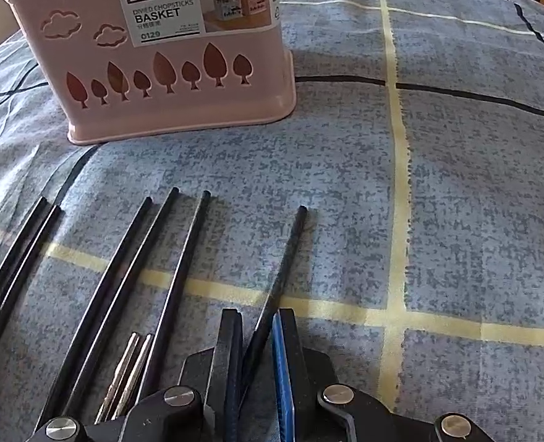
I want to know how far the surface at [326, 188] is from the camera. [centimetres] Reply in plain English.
In this image, the depth of the surface at [326, 188] is roughly 16.1 centimetres.

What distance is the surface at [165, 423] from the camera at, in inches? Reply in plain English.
The surface at [165, 423] has a depth from the camera of 2.6 inches.

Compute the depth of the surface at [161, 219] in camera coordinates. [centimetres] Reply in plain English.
From where the picture was taken, the surface at [161, 219] is about 16.0 centimetres away.

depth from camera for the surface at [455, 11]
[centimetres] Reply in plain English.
The depth of the surface at [455, 11] is 30.2 centimetres.

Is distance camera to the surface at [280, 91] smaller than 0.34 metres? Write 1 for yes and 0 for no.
1

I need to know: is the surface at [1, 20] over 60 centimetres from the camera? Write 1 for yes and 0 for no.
1

